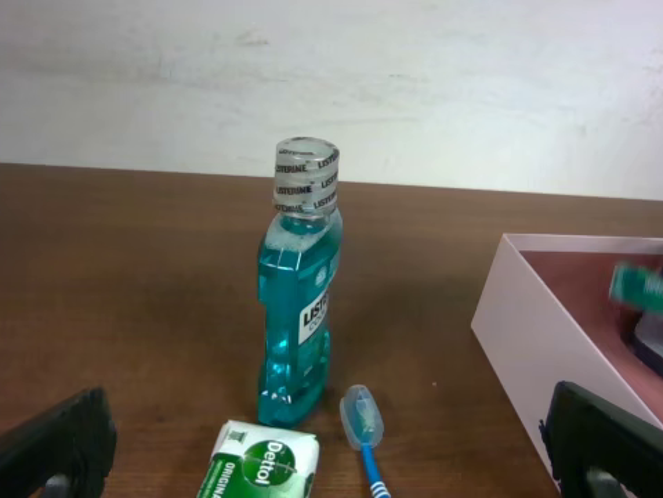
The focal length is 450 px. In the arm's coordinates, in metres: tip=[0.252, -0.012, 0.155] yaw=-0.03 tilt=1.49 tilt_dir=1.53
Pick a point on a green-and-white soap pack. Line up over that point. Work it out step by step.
Green-and-white soap pack: pixel (264, 458)
Going straight down, the gripper lands: below the picture
Error right in the picture: about -0.021 m
Error up in the picture: about 0.078 m
Picture right, in the arm's axes = (cos(yaw), sin(yaw)) = (cos(-0.03), sin(-0.03)) = (1.000, -0.030)
Picture up, in the arm's axes = (-sin(yaw), cos(yaw)) = (0.030, 1.000)
Move = error right * picture right + error up * picture up = -0.021 * (1.000, -0.030) + 0.078 * (0.030, 1.000) = (-0.019, 0.079) m
Target = tip + move = (0.252, -0.012) + (-0.019, 0.079) = (0.233, 0.067) m
Distance to move = sqrt((-0.019)^2 + 0.079^2) = 0.081 m
Already lined up (within 0.02 m)? 0.081 >= 0.02, so no
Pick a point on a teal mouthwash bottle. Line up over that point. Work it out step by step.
Teal mouthwash bottle: pixel (303, 235)
Going straight down, the gripper lands: below the picture
Error right in the picture: about -0.012 m
Error up in the picture: about 0.132 m
Picture right, in the arm's axes = (cos(yaw), sin(yaw)) = (cos(-0.03), sin(-0.03)) = (1.000, -0.030)
Picture up, in the arm's axes = (-sin(yaw), cos(yaw)) = (0.030, 1.000)
Move = error right * picture right + error up * picture up = -0.012 * (1.000, -0.030) + 0.132 * (0.030, 1.000) = (-0.008, 0.132) m
Target = tip + move = (0.252, -0.012) + (-0.008, 0.132) = (0.244, 0.120) m
Distance to move = sqrt((-0.008)^2 + 0.132^2) = 0.132 m
Already lined up (within 0.02 m)? 0.132 >= 0.02, so no
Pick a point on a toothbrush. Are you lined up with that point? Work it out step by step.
Toothbrush: pixel (358, 412)
Going straight down, the gripper lands: below the picture
Error right in the picture: about 0.030 m
Error up in the picture: about 0.120 m
Picture right, in the arm's axes = (cos(yaw), sin(yaw)) = (cos(-0.03), sin(-0.03)) = (1.000, -0.030)
Picture up, in the arm's axes = (-sin(yaw), cos(yaw)) = (0.030, 1.000)
Move = error right * picture right + error up * picture up = 0.030 * (1.000, -0.030) + 0.120 * (0.030, 1.000) = (0.034, 0.119) m
Target = tip + move = (0.252, -0.012) + (0.034, 0.119) = (0.286, 0.107) m
Distance to move = sqrt(0.034^2 + 0.119^2) = 0.124 m
Lined up (within 0.02 m)? 0.124 >= 0.02, so no
